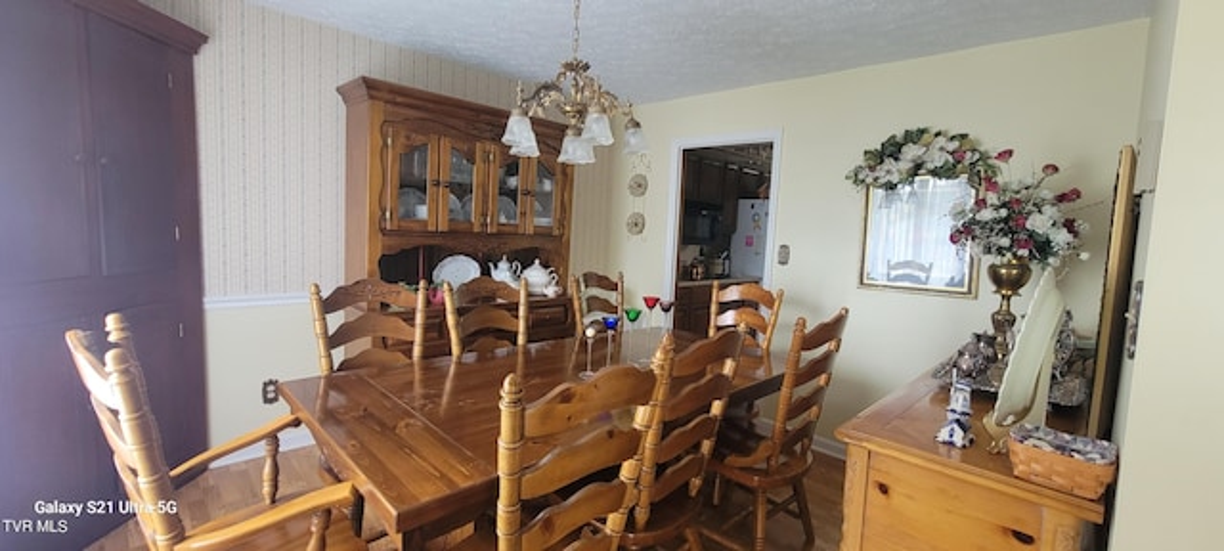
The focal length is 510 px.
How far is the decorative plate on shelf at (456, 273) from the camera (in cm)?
320.5
